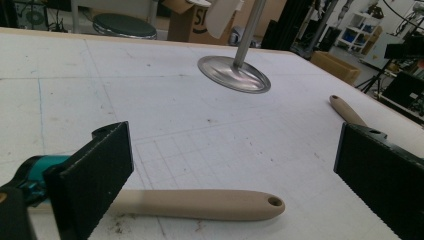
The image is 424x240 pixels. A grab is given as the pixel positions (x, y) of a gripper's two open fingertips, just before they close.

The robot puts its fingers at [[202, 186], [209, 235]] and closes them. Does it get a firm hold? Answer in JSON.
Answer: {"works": true}

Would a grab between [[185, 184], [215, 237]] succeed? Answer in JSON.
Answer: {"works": true}

